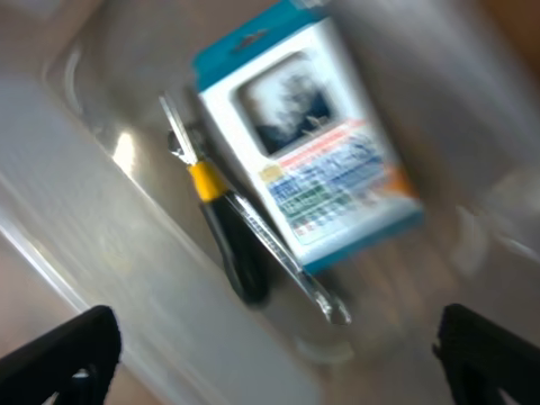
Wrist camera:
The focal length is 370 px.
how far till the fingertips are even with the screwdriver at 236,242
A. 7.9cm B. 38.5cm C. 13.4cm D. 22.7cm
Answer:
C
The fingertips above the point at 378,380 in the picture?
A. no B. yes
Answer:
B
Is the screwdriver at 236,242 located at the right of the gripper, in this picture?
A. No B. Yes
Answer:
A
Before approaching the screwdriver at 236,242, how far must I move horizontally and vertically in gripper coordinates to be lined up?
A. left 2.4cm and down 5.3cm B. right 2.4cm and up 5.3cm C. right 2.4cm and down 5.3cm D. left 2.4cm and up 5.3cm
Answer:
A
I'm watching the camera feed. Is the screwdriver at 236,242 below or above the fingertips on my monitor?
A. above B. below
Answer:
A
